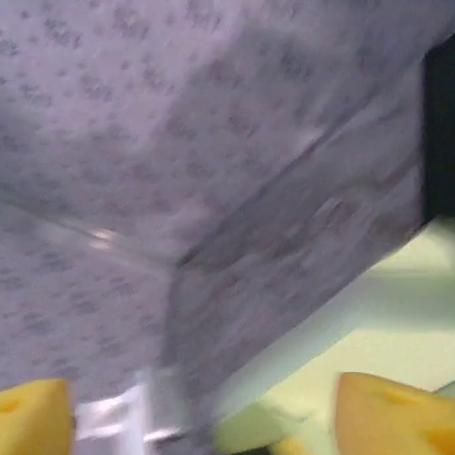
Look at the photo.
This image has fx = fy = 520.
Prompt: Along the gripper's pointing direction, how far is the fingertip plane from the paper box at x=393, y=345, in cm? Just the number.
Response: 11.8

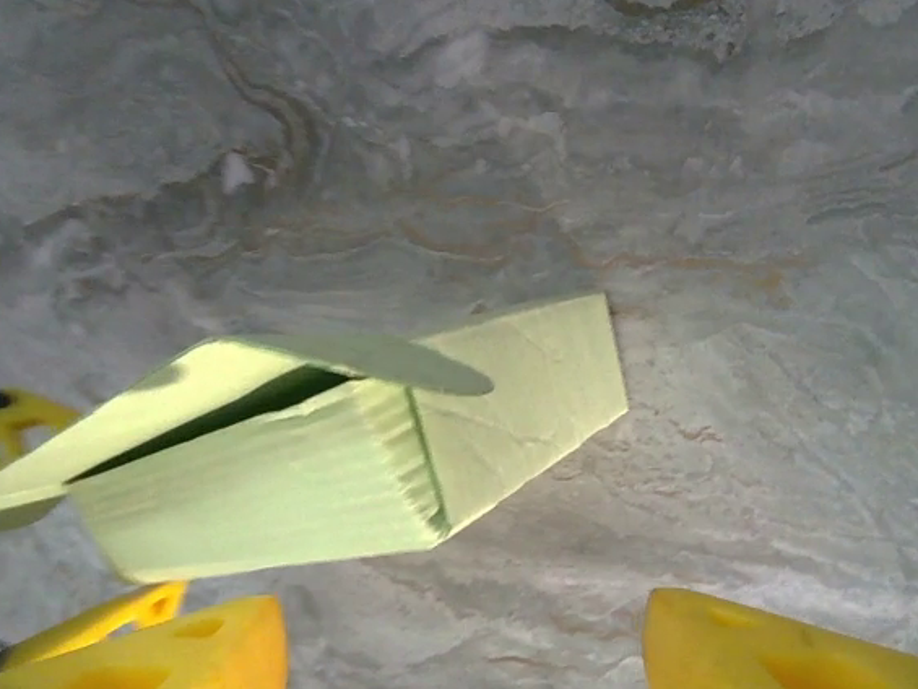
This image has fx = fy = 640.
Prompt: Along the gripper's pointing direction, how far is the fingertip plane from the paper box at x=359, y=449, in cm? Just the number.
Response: 3.9

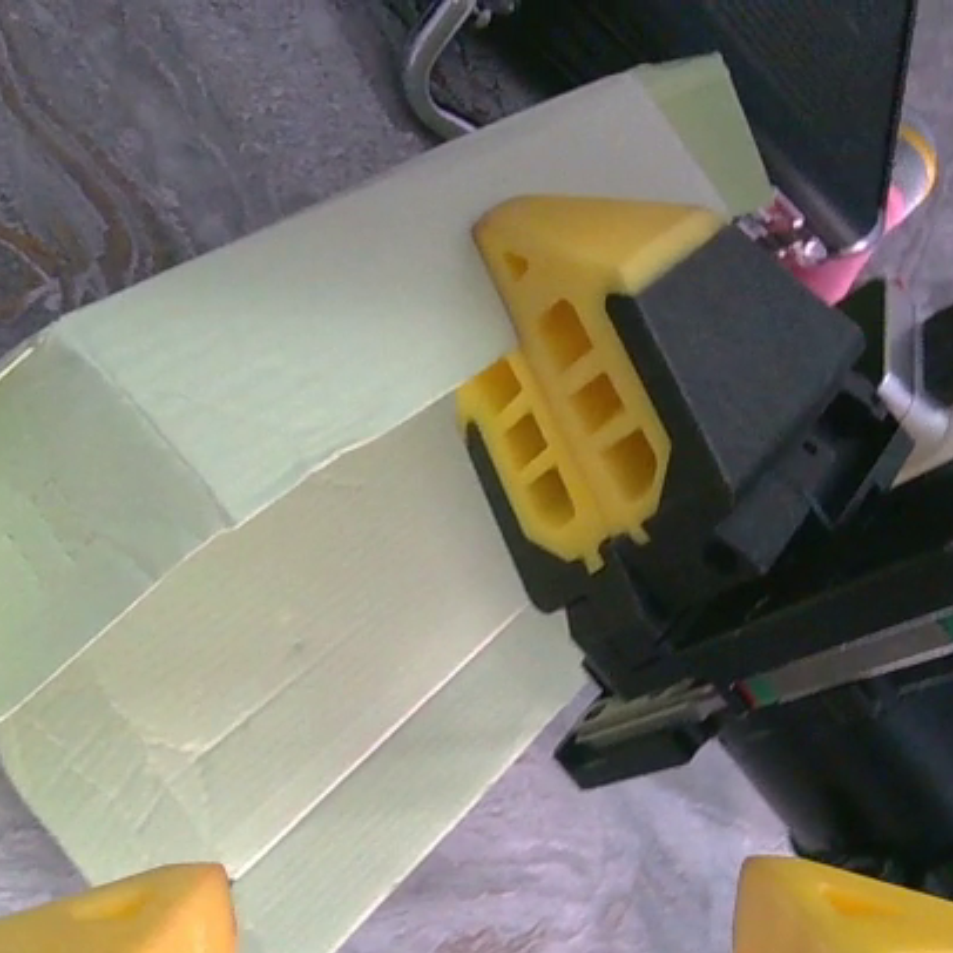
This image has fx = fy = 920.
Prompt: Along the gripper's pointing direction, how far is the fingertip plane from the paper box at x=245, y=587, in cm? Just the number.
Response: 15.5

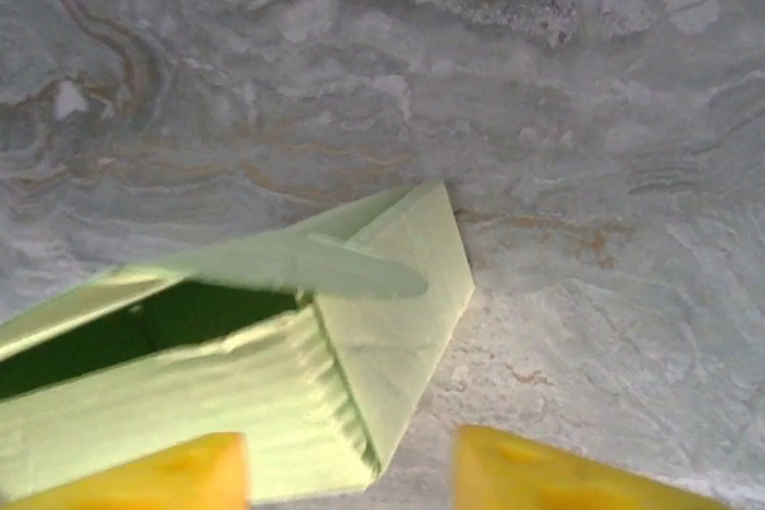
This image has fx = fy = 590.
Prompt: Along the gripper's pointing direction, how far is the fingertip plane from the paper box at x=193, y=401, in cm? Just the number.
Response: 2.3

